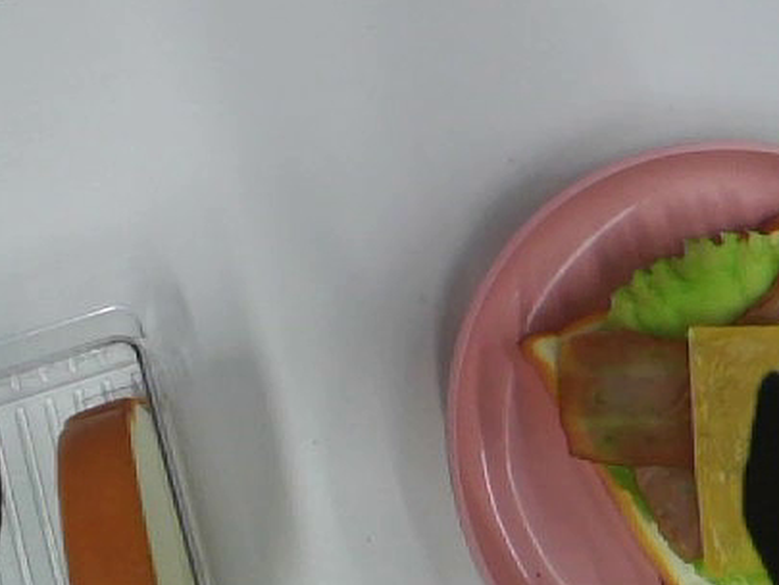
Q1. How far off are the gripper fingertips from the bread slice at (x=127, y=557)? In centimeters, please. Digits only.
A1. 12.6

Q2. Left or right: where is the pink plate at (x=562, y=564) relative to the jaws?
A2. right

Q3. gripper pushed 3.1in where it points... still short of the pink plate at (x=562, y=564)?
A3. Yes

